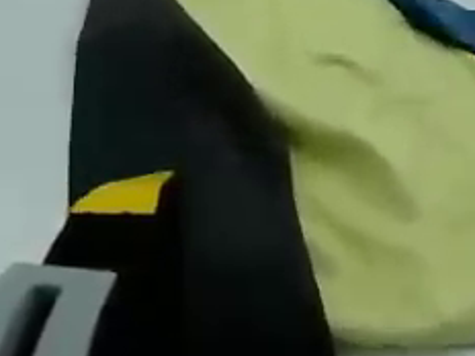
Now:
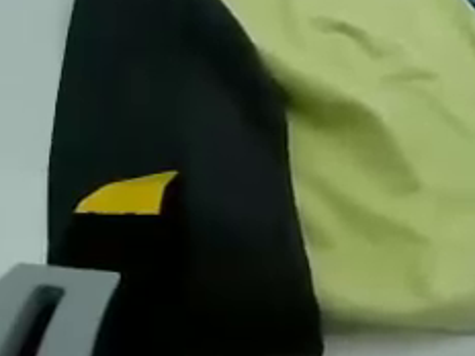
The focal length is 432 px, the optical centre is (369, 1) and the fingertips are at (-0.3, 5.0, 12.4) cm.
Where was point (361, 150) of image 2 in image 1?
[362, 180]
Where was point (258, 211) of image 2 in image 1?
[263, 237]
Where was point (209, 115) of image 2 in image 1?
[213, 155]
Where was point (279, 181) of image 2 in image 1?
[285, 214]
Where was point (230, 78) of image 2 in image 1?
[228, 115]
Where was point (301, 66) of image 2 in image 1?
[297, 101]
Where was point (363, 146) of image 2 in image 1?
[363, 176]
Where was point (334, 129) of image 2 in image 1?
[335, 161]
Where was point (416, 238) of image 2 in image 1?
[419, 260]
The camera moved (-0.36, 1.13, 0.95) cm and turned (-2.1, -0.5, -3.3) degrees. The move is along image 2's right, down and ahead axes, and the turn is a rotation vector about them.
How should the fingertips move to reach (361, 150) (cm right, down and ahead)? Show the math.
Match in image 1: (362, 180)
Lens distortion: too large to triangulate
Depth by eye ≈ 21.2 cm
Right of the camera ≈ -0.4 cm
Down from the camera ≈ 7.6 cm
From the fingertips = (right, down, depth) − fingertips = (-0.4, 7.6, 21.2) − (-0.3, 5.0, 12.4) = (-0.1, 2.6, 8.8) cm
If I closed now, would that point be between the fingertips? no
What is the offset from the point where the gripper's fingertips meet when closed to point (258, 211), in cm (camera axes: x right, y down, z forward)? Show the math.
Match in image 1: (263, 237)
Lens distortion: too large to triangulate
Depth by eye ≈ 14.8 cm
Right of the camera ≈ -4.3 cm
Down from the camera ≈ 8.1 cm
From the fingertips = (right, down, depth) − fingertips = (-4.3, 8.1, 14.8) − (-0.3, 5.0, 12.4) = (-4.0, 3.1, 2.4) cm
If I closed now, would that point be between the fingertips? no
